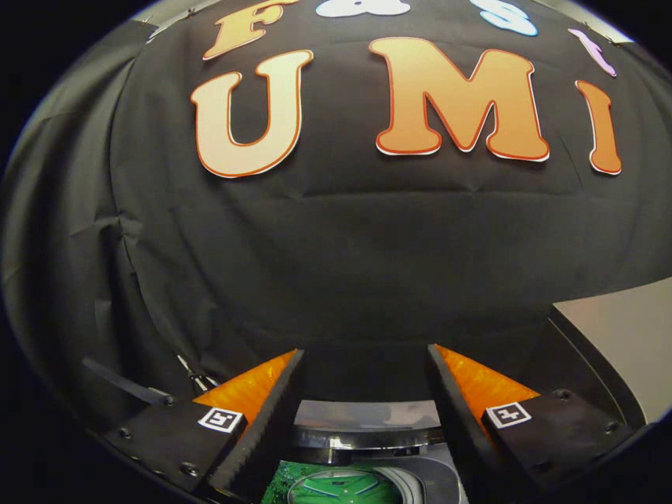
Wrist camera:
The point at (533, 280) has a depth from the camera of 46.2 centimetres.
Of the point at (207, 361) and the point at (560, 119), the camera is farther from the point at (207, 361).
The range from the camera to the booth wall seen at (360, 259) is 52.2 centimetres.
